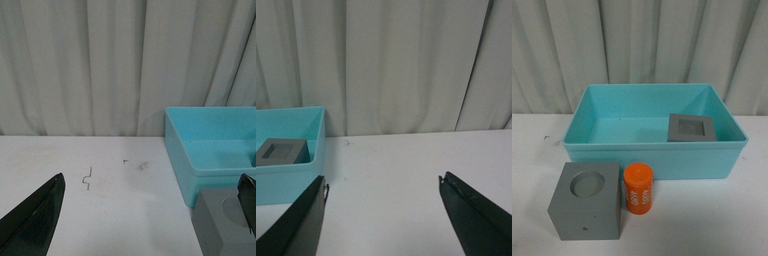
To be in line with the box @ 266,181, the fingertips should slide 168 mm to the left.
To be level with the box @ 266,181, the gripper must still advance 201 mm.
